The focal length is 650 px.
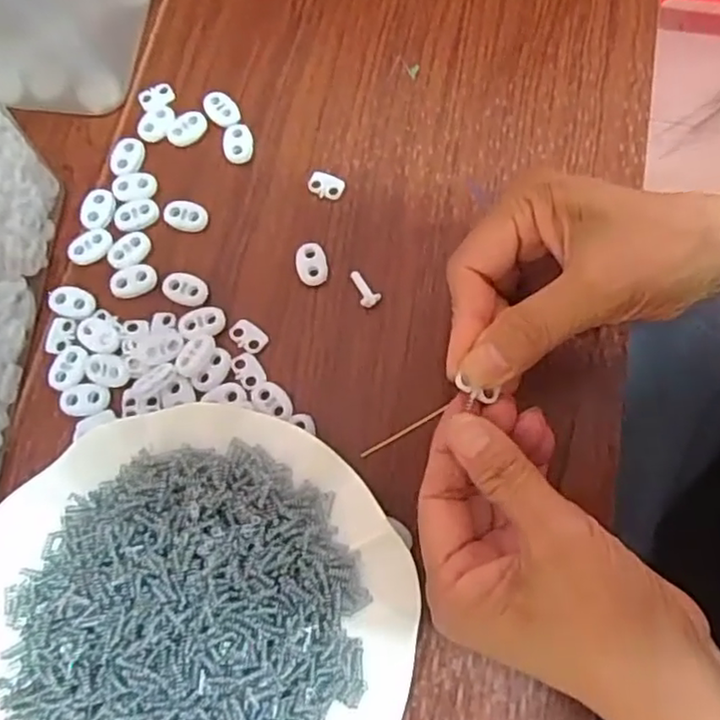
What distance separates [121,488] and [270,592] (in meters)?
0.079

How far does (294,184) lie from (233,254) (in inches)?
2.00

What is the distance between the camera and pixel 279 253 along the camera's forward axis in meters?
0.339

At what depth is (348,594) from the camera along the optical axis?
0.285 meters

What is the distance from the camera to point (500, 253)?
247 millimetres

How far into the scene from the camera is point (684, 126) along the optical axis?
0.930 m

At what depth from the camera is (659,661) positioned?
0.196 metres

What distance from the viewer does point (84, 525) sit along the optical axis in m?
0.298

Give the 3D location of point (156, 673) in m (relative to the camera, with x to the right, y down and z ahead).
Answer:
(-0.081, 0.125, 0.277)

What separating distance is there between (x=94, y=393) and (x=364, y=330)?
0.440 ft

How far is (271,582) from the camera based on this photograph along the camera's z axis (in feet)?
0.941

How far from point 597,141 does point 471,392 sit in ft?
0.604

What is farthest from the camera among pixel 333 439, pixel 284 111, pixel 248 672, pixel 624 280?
pixel 284 111

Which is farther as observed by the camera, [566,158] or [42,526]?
[566,158]

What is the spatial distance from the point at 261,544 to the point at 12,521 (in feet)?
0.356

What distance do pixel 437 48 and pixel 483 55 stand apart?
0.027 meters

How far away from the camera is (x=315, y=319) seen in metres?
0.331

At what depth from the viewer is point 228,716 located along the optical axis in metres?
0.275

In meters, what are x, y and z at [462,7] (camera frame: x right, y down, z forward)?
(0.061, -0.211, 0.370)

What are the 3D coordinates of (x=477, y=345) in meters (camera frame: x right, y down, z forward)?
(0.046, -0.006, 0.247)

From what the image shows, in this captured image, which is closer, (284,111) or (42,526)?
(42,526)

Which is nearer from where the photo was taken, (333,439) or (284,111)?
(333,439)

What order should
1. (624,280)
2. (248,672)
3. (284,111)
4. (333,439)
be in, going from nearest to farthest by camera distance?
(624,280) → (248,672) → (333,439) → (284,111)
